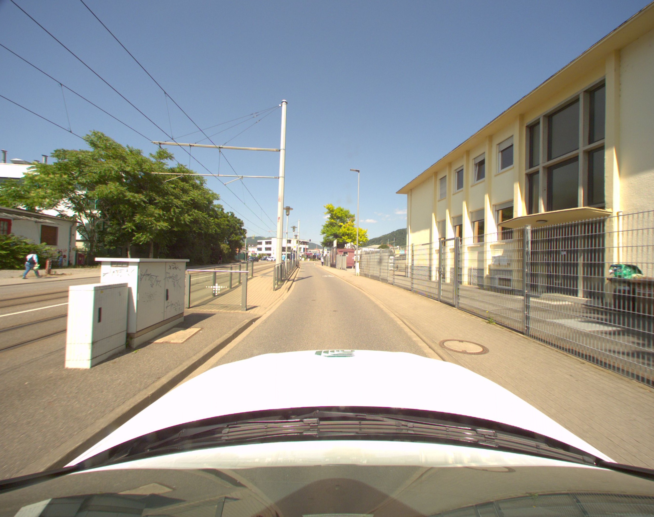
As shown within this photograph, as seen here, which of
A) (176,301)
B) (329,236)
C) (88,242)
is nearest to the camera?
(176,301)

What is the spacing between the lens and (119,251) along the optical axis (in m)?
29.2

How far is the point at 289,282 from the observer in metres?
14.3

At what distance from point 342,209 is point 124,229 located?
40.7 metres

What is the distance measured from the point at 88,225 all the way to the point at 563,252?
4215 centimetres

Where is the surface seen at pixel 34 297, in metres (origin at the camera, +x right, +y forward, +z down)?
(-9.25, 7.61, 1.25)

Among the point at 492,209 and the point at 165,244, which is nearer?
the point at 492,209

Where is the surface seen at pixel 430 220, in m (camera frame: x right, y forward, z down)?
(6.82, 16.91, -2.49)

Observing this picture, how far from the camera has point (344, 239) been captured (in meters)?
52.2

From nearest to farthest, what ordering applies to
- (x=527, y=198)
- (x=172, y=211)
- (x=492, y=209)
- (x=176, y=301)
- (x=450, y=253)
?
(x=176, y=301), (x=527, y=198), (x=492, y=209), (x=450, y=253), (x=172, y=211)

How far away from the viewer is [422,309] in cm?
718

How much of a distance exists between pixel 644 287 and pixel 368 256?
13905 mm

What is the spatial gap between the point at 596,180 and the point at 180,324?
1195 centimetres

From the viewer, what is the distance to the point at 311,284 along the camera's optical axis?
14.3 m

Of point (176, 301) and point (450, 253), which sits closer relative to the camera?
point (176, 301)

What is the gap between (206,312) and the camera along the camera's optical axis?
6.39 metres

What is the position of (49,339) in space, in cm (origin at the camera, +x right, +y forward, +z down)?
(-459, 398, 133)

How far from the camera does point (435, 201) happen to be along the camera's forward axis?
1613 cm

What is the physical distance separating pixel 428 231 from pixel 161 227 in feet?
73.9

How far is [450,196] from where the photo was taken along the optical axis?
14539mm

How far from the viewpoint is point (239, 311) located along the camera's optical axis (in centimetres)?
663

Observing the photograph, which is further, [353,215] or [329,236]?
[353,215]

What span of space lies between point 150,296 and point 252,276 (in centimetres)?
1109
